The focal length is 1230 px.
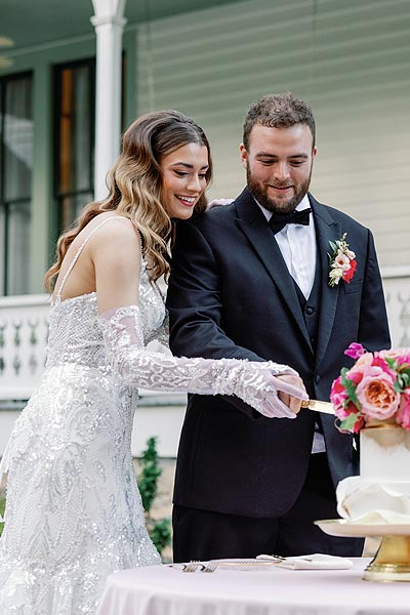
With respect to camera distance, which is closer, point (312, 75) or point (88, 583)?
point (88, 583)

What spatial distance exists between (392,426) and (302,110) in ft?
4.70

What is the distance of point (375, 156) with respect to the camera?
12.7 meters

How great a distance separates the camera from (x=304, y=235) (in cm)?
432

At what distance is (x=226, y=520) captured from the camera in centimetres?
404

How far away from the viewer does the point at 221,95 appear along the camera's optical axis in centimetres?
1382

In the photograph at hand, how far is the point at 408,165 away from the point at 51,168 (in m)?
4.92

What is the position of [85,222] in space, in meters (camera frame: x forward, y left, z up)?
(4.31, 0.42, 0.30)

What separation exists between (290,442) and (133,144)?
1165 mm

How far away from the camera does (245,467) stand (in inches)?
159

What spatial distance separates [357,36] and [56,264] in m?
9.07

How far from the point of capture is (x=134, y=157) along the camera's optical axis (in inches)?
168

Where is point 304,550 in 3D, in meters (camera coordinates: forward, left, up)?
(4.03, -0.33, -0.80)

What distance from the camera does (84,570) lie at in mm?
4031

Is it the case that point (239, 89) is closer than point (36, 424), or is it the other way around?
point (36, 424)

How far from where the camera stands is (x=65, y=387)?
4.16m

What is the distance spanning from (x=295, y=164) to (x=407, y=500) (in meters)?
1.43

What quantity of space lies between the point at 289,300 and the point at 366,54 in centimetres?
918

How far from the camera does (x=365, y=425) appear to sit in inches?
124

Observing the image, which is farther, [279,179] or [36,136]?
[36,136]

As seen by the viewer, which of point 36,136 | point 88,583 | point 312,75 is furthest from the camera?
point 36,136

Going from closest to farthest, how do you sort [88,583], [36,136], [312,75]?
[88,583]
[312,75]
[36,136]

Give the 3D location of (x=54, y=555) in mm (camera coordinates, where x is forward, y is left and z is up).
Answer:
(4062, 498, -821)
